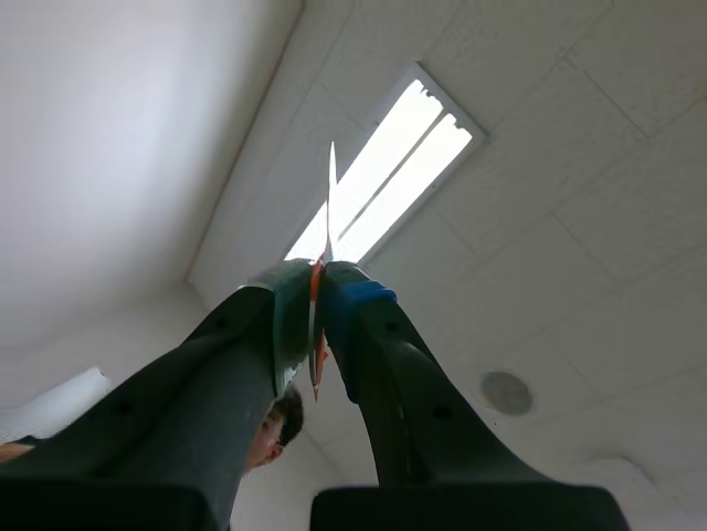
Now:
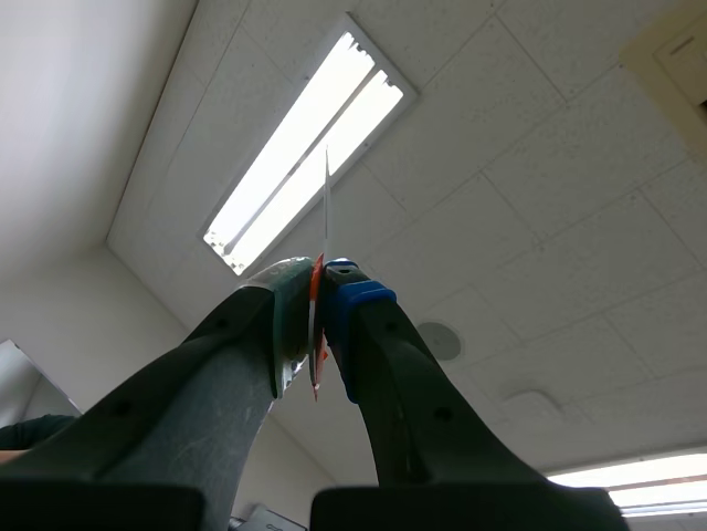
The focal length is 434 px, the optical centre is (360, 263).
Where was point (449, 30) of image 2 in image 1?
[518, 72]
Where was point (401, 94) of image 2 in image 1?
[470, 137]
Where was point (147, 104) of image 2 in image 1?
[231, 151]
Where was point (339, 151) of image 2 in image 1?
[407, 193]
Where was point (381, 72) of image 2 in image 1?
[450, 115]
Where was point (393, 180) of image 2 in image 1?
[461, 222]
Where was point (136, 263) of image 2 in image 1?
[212, 299]
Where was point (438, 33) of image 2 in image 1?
[507, 76]
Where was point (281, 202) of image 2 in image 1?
[349, 243]
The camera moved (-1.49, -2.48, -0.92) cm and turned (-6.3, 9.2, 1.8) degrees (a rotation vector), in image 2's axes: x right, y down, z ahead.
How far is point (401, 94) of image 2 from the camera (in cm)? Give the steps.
In image 1: (470, 137)
Lens distortion: small
Without the rotation = (470, 137) rotated by (6.3, -9.2, -1.8) degrees = (396, 85)
Shift in y = 85 − 94 = -9 px, too small to triangulate
Depth ≈ 124.7 cm
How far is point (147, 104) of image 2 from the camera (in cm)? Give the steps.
In image 1: (231, 151)
Lens distortion: small
Without the rotation = (231, 151) rotated by (6.3, -9.2, -1.8) degrees = (139, 95)
Shift in y = 95 − 104 = -9 px, too small to triangulate
Depth ≈ 161.6 cm
